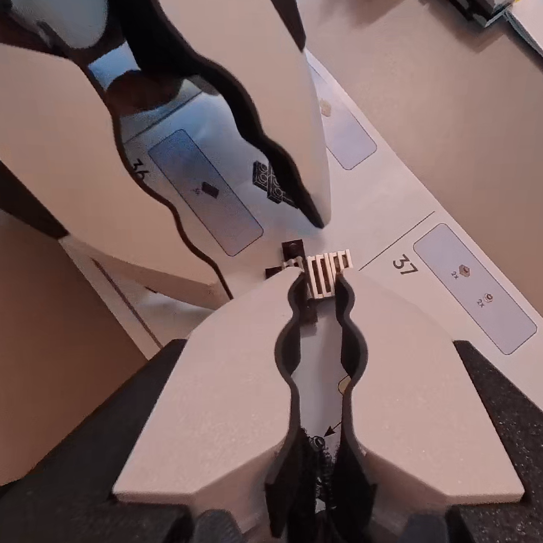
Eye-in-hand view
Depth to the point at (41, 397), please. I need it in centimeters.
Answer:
16.0 cm.
